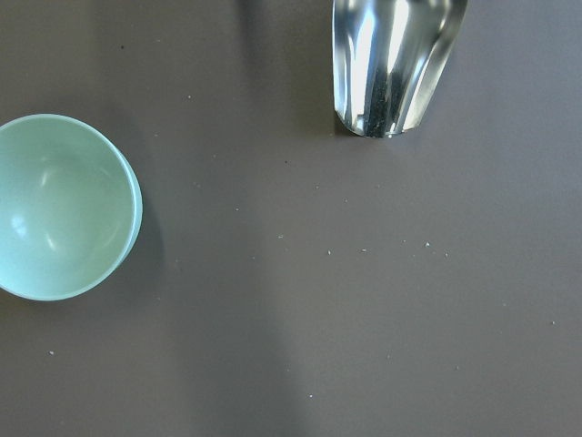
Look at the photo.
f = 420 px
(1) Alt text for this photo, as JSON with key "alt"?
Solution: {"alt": "A pale green bowl and a shiny metal object on a dark grey, speckled surface"}
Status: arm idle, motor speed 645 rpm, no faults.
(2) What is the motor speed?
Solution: The motor speed is 645 rpm.
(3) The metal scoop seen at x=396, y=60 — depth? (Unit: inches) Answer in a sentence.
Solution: The camera is 12.7 in from the metal scoop seen at x=396, y=60.
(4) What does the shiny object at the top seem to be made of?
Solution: It seems to be made of polished metal.
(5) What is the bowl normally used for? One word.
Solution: Holding
